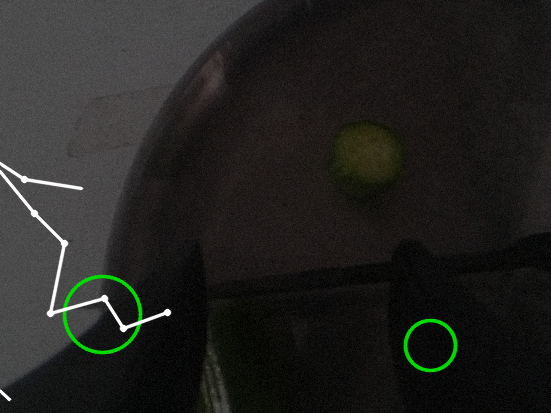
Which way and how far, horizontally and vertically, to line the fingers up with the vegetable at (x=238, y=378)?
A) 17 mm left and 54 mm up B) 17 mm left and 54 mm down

B)

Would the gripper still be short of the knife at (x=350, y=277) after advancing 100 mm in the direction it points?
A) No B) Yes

A)

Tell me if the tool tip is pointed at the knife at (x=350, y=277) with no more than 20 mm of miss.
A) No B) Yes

A)

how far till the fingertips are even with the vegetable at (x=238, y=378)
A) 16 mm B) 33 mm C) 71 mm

B)

